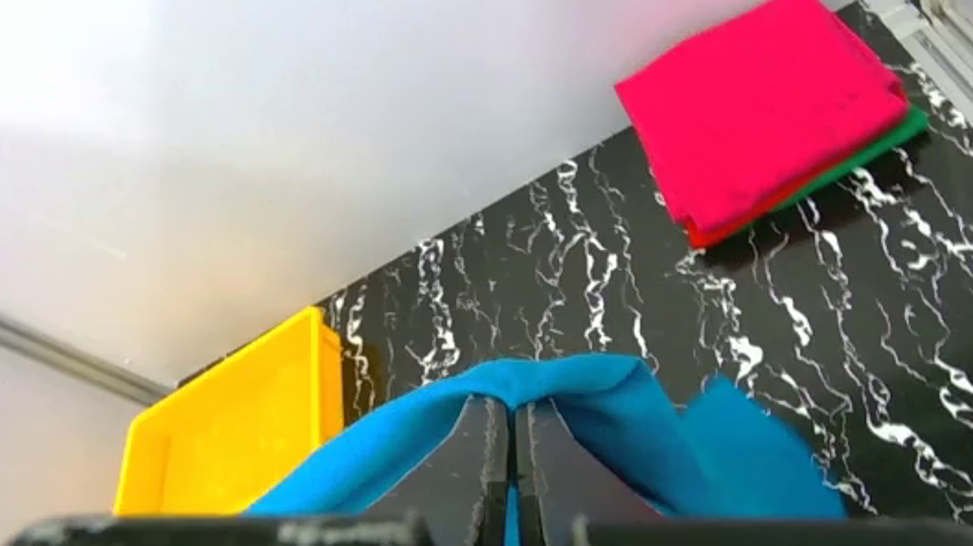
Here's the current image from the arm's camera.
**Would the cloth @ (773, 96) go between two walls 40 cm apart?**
yes

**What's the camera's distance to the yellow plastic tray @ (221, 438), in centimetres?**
101.1

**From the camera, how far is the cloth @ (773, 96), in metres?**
0.684

